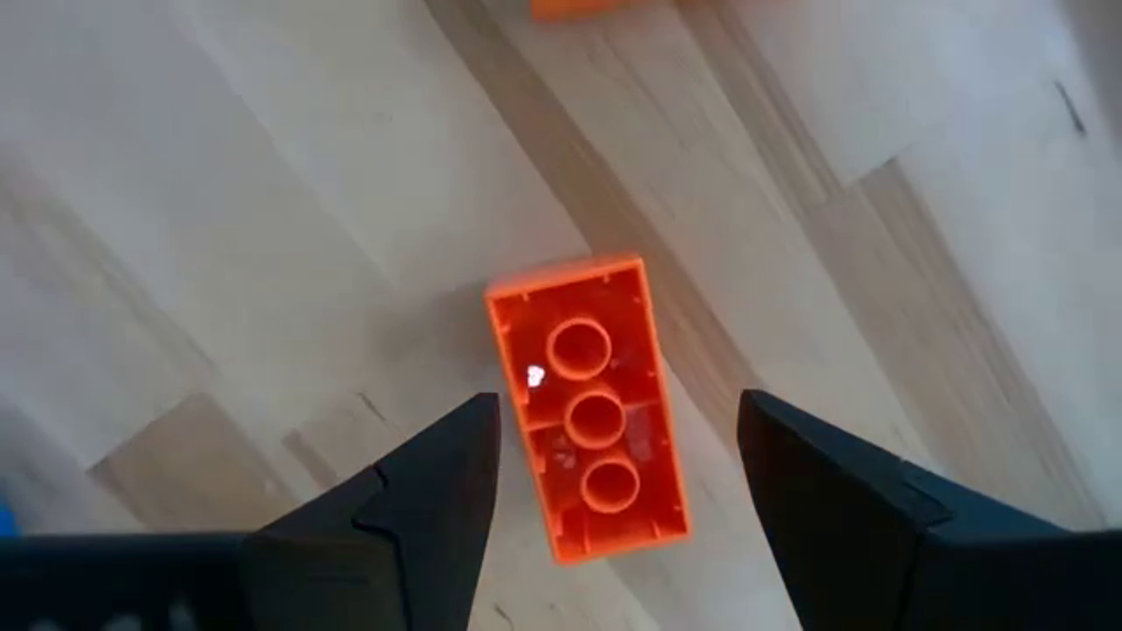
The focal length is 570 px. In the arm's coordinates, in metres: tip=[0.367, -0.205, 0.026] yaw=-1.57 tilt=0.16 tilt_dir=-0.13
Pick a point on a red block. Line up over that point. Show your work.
Red block: pixel (570, 309)
Where the gripper would land: (622, 395)
Gap right in the image: about -0.011 m
Gap up in the image: about 0.018 m
Image right, in the arm's axes = (cos(yaw), sin(yaw)) = (cos(-1.57), sin(-1.57)) = (0.001, -1.000)
Image up, in the arm's axes = (-sin(yaw), cos(yaw)) = (1.000, 0.001)
Move = gap right * image right + gap up * image up = -0.011 * (0.001, -1.000) + 0.018 * (1.000, 0.001) = (0.018, 0.011) m
New position = tip + move = (0.367, -0.205) + (0.018, 0.011) = (0.385, -0.194) m
Distance to move = sqrt(0.018^2 + 0.011^2) = 0.021 m
Lined up before moving (within 0.02 m)? 0.021 >= 0.02, so no
